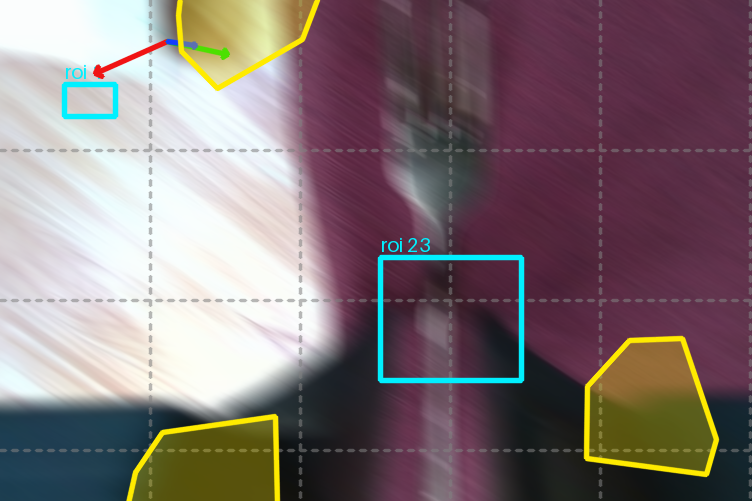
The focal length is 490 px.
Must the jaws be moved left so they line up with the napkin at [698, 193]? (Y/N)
N
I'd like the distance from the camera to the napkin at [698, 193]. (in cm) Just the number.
13.0
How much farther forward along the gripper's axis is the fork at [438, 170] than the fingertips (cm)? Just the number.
2.0
